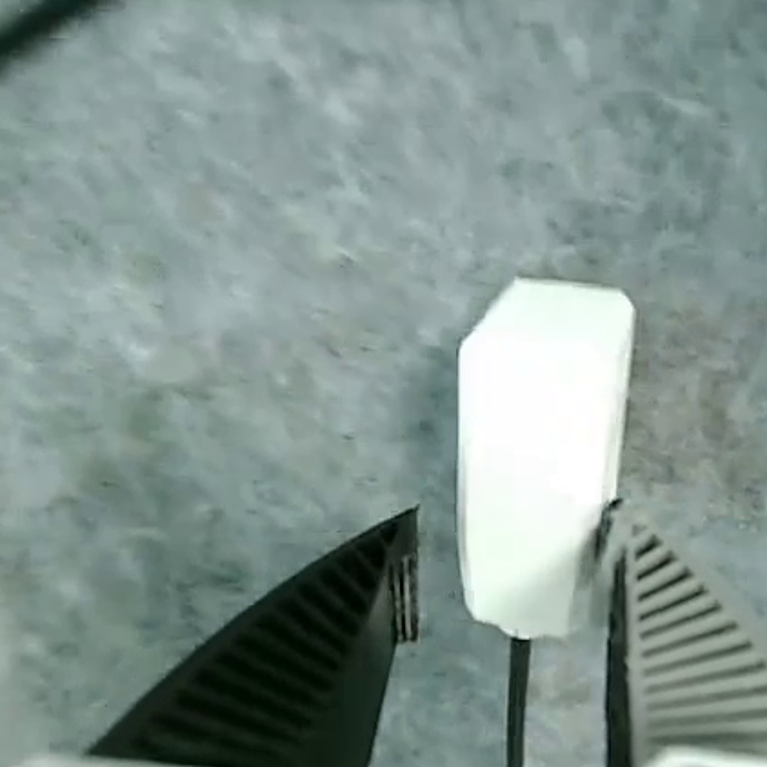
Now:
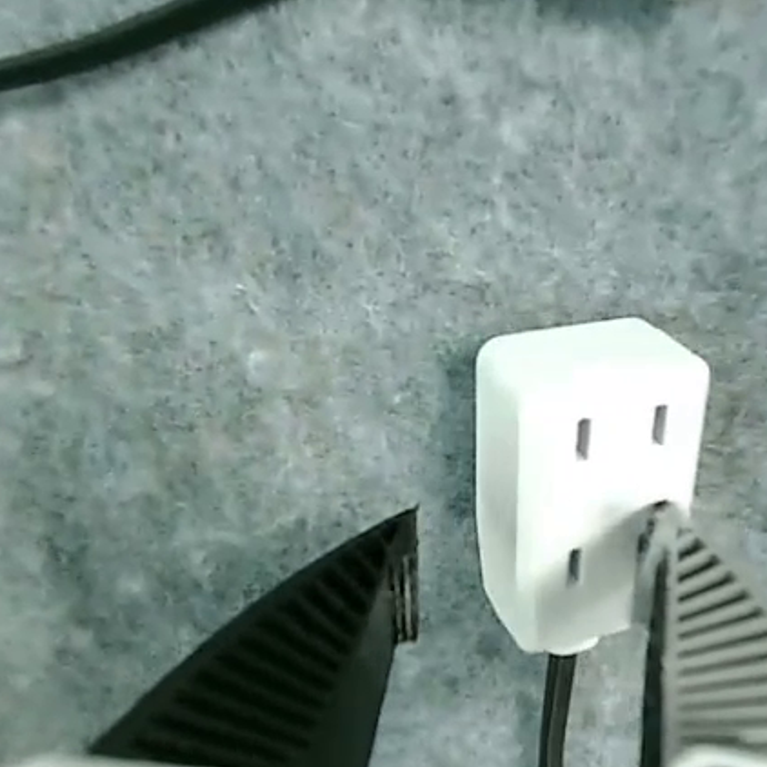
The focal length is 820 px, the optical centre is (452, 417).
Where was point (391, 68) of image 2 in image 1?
[222, 59]
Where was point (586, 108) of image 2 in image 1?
[412, 75]
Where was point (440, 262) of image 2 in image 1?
[302, 241]
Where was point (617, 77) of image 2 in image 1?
[437, 41]
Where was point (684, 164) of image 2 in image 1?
[517, 119]
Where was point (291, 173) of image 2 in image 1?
[148, 170]
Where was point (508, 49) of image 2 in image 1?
[327, 28]
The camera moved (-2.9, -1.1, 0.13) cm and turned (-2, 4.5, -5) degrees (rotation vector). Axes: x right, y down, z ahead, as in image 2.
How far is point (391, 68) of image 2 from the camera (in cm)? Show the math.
In image 1: (222, 59)
Lens distortion: small
Corrected for the turn = (222, 59) rotated by (2, -4.5, 5) degrees = (181, -7)
Parallax in x = 181 - 391 = -210 px
Pixels from centre = 181 - 452 = -271 px
Depth = (focal length * move right - pixels from centre * move ahead) / parallax = (820 * (-2.9) - (-271) * 0.13) / (-210) = (-2378 - (-35.23)) / (-210) = -2342.77 / (-210) = 11.2 cm
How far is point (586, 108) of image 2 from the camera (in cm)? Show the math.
In image 1: (412, 75)
Lens distortion: small
Corrected for the turn = (412, 75) rotated by (2, -4.5, 5) degrees = (378, 34)
Parallax in x = 378 - 586 = -208 px
Pixels from centre = 378 - 452 = -74 px
Depth = (focal length * move right - pixels from centre * move ahead) / parallax = (820 * (-2.9) - (-74) * 0.13) / (-208) = (-2378 - (-9.62)) / (-208) = -2368.38 / (-208) = 11.4 cm
